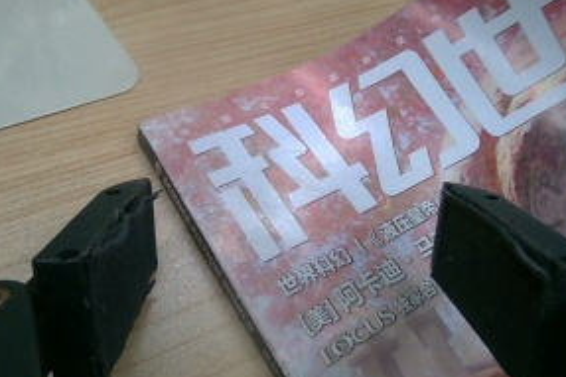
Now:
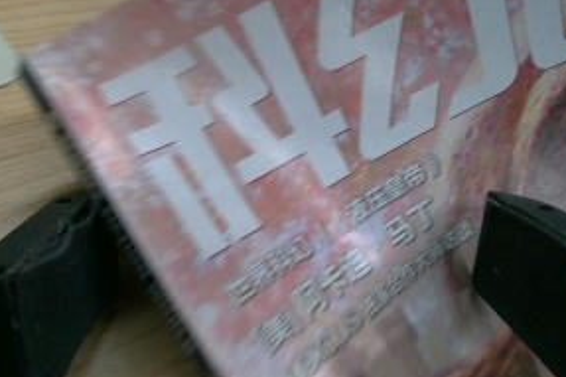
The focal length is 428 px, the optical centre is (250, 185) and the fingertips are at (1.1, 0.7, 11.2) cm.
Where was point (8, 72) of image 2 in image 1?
[129, 80]
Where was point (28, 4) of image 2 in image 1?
[145, 20]
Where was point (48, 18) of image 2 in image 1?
[160, 31]
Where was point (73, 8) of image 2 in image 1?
[181, 22]
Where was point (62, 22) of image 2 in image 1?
[172, 35]
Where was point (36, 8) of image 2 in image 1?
[152, 23]
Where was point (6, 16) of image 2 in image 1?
[128, 32]
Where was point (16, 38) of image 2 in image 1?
[135, 50]
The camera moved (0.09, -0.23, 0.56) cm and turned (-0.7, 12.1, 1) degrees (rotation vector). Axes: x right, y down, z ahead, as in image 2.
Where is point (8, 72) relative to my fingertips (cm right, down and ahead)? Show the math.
In image 1: (129, 80)
Lens distortion: small
With the camera's turn undone = (129, 80) rotated by (0.7, -12.1, -1) degrees = (21, 68)
Disparity in x = 21 − 8 = 13 px
Pixels from centre = 21 − 250 = -229 px
Depth = (focal length × move right − pixels from centre × move ahead) ÷ disparity = (428 × 0.09 − (-229) × 0.56) ÷ 13 = (38.52 − (-128.24)) ÷ 13 = 166.76 ÷ 13 = 12.8 cm
Right of the camera = (x − centre x) × depth ÷ focal length = (8 − 250) × 12.8 ÷ 428 = -7.2 cm
Down from the camera = (y − centre y) × depth ÷ focal length = (72 − 185) × 12.8 ÷ 428 = -3.4 cm
Offset = (right, down, depth) − fingertips = (-7.2, -3.4, 12.8) − (1.1, 0.7, 11.2) = (-8.3, -4.1, 1.6) cm
Between the fingers? no
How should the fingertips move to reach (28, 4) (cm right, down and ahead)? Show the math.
In image 1: (145, 20)
Lens distortion: small, but there's too little parallax to triangulate reliably
Depth by eye ≈ 13.9 cm
Right of the camera = (x − centre x) × depth ÷ focal length = (28 − 250) × 13.9 ÷ 428 = -7.2 cm
Down from the camera = (y − centre y) × depth ÷ focal length = (4 − 185) × 13.9 ÷ 428 = -5.9 cm
Offset = (right, down, depth) − fingertips = (-7.2, -5.9, 13.9) − (1.1, 0.7, 11.2) = (-8.3, -6.6, 2.7) cm
Between the fingers? no
